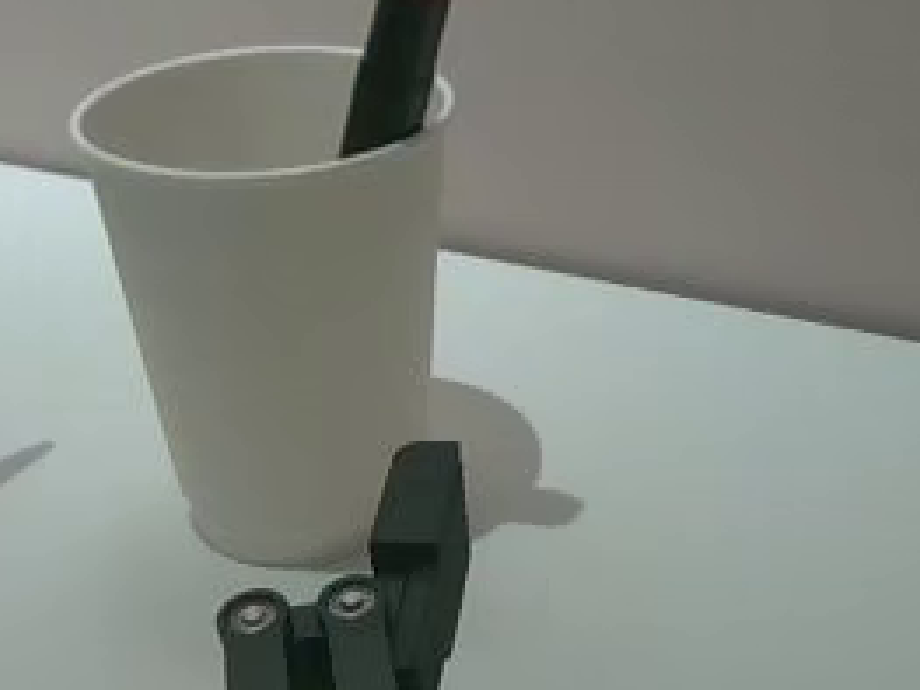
Input: What is the true length of the white paper-cup pen holder, not its size in pixels? Measure in m. Just the number.
Output: 0.13
Input: How much jaw opening does the white paper-cup pen holder require? Measure in m. Just the number.
Output: 0.07
